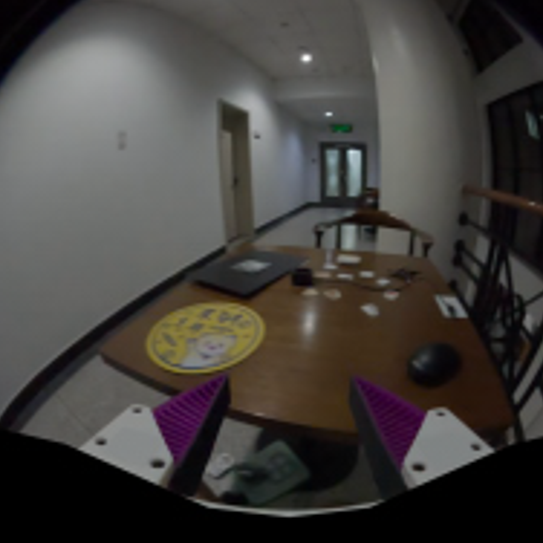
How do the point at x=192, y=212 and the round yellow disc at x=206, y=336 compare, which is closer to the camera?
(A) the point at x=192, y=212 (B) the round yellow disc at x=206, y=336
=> (B) the round yellow disc at x=206, y=336
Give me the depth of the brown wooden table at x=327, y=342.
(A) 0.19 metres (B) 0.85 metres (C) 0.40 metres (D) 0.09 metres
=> (C) 0.40 metres
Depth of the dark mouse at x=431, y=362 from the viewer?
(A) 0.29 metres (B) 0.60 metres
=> (A) 0.29 metres
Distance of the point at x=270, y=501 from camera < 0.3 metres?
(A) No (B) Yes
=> (A) No
